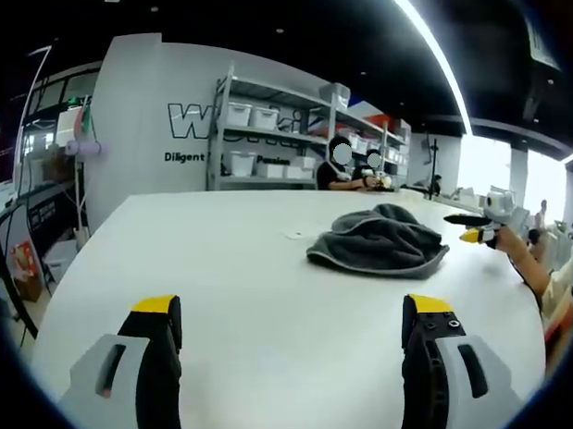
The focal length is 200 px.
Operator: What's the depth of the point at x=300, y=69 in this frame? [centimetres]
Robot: 269.3 centimetres
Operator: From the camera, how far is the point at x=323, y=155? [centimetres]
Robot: 336.3 centimetres
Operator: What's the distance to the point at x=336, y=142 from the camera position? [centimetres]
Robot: 173.2 centimetres
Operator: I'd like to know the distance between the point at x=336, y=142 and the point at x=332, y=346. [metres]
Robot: 1.825 metres
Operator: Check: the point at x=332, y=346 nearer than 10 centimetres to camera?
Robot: no
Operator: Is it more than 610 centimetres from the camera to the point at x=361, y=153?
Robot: no
